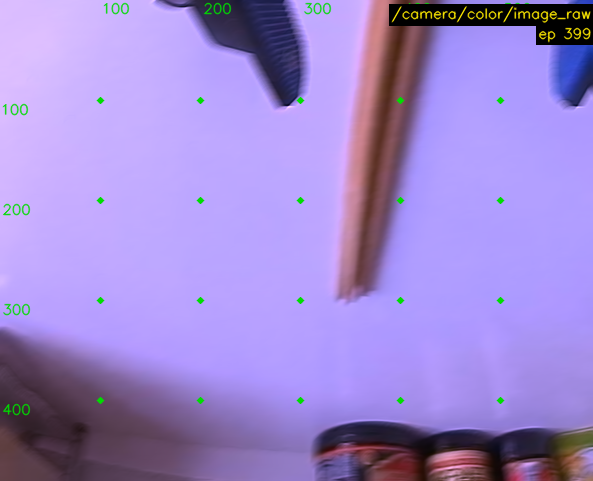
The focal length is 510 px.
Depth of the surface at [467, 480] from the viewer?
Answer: 16.6 in
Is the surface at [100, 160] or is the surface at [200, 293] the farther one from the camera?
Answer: the surface at [200, 293]
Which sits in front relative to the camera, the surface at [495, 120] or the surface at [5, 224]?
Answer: the surface at [495, 120]
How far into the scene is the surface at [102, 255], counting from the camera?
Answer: 11.9 in
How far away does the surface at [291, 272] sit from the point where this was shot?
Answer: 11.6 in
